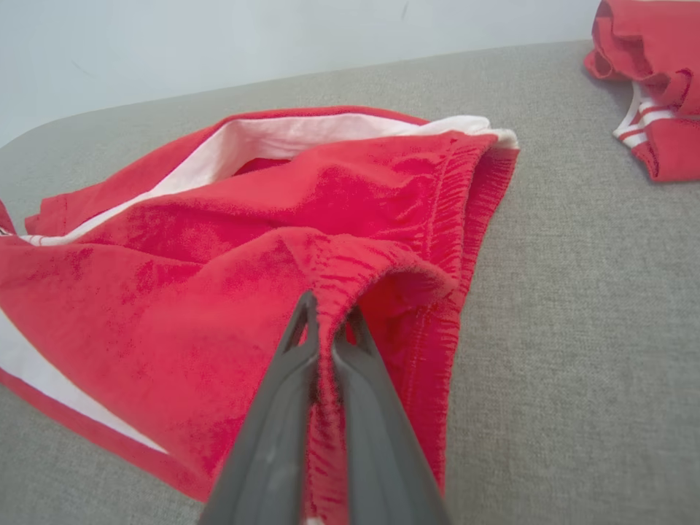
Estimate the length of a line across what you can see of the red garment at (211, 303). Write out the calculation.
Real size ~ 17.9 cm
Opposite edges: (196, 497), (227, 119)
Apparent size = sqrt((227 - 196)**2 + (497 - 119)**2) = 379 px
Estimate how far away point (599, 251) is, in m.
0.150
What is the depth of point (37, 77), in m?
0.638
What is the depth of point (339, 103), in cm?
28.0
